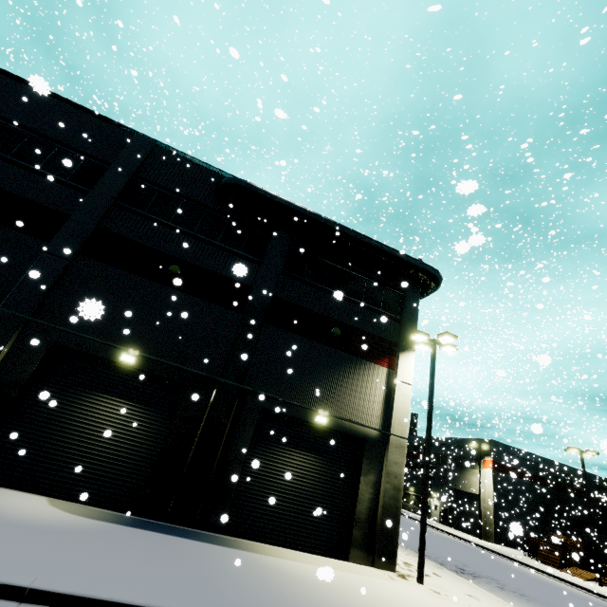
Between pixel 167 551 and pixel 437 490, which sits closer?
pixel 167 551

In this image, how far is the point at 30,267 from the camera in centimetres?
1138

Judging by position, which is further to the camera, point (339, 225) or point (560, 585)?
point (560, 585)

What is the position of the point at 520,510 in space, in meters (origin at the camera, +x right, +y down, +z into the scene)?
(25.97, 24.84, 36.38)

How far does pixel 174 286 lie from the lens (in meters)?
13.1

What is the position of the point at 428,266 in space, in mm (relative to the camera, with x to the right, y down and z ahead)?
(6902, -2021, 16797)

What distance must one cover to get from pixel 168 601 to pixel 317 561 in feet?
22.0

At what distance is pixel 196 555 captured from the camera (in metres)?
8.17

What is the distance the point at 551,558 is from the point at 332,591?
33.9 meters

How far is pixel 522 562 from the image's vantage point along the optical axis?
82.5 ft

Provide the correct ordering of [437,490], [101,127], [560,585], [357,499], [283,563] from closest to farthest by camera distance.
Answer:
[283,563] → [357,499] → [101,127] → [560,585] → [437,490]

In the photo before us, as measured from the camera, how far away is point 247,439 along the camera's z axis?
39.1 feet

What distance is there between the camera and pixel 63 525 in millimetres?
7672

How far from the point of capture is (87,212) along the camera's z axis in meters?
12.8

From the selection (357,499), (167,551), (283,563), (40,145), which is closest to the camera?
(167,551)

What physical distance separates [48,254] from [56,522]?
30.2ft

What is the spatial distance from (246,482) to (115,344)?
7.22 meters

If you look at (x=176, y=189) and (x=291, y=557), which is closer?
(x=291, y=557)

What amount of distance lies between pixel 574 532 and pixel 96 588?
145 feet

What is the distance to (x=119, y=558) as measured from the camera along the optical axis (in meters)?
6.82

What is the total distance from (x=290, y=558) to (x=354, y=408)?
19.5 feet

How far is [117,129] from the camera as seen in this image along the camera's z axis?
14.9 meters

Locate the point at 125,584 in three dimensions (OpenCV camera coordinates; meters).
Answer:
(-3.43, 5.43, 5.86)
